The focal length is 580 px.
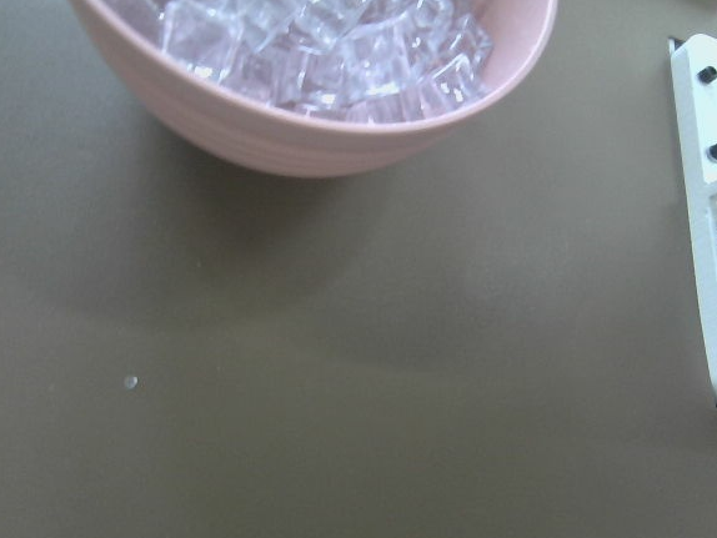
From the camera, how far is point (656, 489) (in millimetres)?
306

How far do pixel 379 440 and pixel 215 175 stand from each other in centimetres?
14.0

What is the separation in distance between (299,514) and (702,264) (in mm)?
278

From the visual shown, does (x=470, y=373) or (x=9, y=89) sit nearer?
(x=9, y=89)

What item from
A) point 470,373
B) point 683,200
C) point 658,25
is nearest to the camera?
point 470,373

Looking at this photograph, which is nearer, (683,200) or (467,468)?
(467,468)

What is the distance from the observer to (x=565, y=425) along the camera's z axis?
0.296 meters

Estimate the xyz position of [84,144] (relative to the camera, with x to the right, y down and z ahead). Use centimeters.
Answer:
(-11.6, -5.3, 24.4)

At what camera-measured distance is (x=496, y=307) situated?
0.299m

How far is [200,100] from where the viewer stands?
0.558 ft

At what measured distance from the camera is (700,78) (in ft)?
1.252

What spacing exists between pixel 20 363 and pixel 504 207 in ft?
0.785

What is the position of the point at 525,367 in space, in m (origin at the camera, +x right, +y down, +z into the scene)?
(0.084, 0.050, 0.296)

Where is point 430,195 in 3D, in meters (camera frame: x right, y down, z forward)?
(0.037, -0.038, 0.302)

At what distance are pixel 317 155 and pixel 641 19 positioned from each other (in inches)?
12.54

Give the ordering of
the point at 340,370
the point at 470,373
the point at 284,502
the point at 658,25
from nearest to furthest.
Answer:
1. the point at 284,502
2. the point at 340,370
3. the point at 470,373
4. the point at 658,25

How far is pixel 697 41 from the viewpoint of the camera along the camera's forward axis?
1.279ft

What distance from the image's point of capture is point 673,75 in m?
0.392

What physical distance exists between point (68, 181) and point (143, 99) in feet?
0.215

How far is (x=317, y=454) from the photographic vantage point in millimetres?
247

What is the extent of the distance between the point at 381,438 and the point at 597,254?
0.550 ft

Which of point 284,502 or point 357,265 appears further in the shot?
point 357,265

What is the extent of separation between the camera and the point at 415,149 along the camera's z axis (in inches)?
8.49
